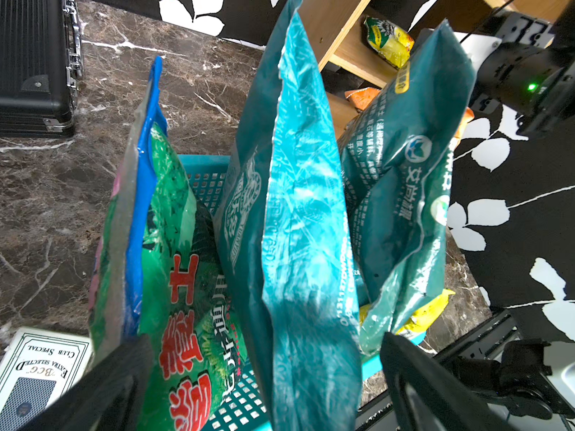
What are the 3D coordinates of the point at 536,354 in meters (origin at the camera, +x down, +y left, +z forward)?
(0.194, -0.368, 0.403)

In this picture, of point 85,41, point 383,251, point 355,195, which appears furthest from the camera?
point 85,41

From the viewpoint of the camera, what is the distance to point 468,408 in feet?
0.221

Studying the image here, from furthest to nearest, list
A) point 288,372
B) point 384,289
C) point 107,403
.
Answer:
point 384,289
point 288,372
point 107,403

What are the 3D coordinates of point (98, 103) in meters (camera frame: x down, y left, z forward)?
(-0.154, 0.279, 0.327)

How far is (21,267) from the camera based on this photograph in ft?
0.742

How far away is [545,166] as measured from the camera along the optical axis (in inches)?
24.37

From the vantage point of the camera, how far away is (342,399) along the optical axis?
9.0 centimetres

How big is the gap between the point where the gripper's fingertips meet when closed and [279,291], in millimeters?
20

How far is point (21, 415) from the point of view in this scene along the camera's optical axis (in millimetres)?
185

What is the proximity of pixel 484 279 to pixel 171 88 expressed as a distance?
0.898m

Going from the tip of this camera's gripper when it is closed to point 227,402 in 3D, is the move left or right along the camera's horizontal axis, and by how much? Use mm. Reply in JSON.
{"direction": "left", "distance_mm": 50}

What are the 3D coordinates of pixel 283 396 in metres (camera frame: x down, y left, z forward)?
(0.058, 0.002, 0.085)

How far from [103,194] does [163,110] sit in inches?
6.63

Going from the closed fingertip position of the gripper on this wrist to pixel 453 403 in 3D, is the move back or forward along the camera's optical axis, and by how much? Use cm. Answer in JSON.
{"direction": "back", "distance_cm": 2.7}

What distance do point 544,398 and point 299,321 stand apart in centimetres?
48.1

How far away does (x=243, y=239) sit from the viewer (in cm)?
11.7

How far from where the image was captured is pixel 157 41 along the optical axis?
42.7cm

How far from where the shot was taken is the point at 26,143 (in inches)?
10.39

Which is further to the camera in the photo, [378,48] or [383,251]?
[378,48]

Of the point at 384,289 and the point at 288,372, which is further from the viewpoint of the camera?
the point at 384,289

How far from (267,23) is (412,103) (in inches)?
21.29

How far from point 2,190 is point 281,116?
0.335 meters

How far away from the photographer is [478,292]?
66.3cm

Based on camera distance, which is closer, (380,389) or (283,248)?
(283,248)

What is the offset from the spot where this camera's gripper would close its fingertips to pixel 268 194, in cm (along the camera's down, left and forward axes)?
(-5.7, 0.0, 1.3)

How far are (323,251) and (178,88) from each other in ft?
1.422
